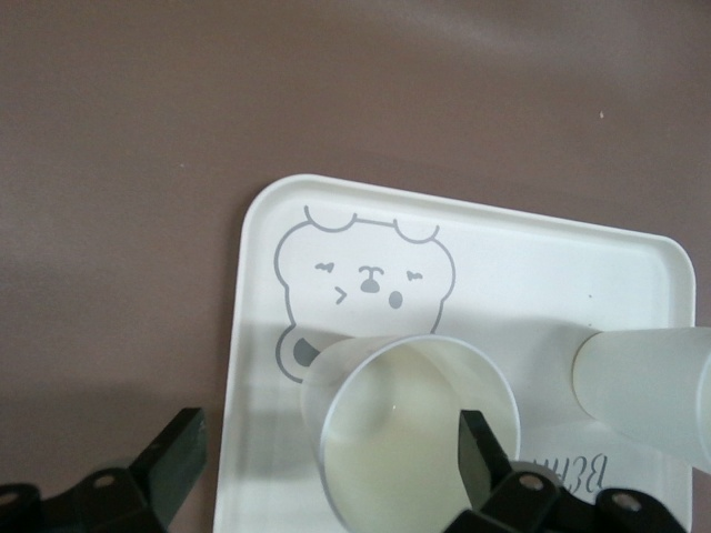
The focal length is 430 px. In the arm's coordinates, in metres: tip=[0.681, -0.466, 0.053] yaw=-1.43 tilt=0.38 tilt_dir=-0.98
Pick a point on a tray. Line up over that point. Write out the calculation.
Tray: pixel (344, 260)
Spot straight below the gripper: (312, 413)
Error right in the image ≈ 0.023 m
Error up in the image ≈ 0.072 m
Image right, in the arm's axes = (cos(yaw), sin(yaw)) = (cos(-1.43), sin(-1.43)) = (0.140, -0.990)
Image up, in the arm's axes = (-sin(yaw), cos(yaw)) = (0.990, 0.140)
Move = error right * image right + error up * image up = 0.023 * (0.140, -0.990) + 0.072 * (0.990, 0.140) = (0.074, -0.013) m
Goal = tip + move = (0.681, -0.466) + (0.074, -0.013) = (0.755, -0.479) m
Distance to move = sqrt(0.074^2 + (-0.013)^2) = 0.075 m
Lined up before the move (within 0.02 m)? 0.075 >= 0.02, so no
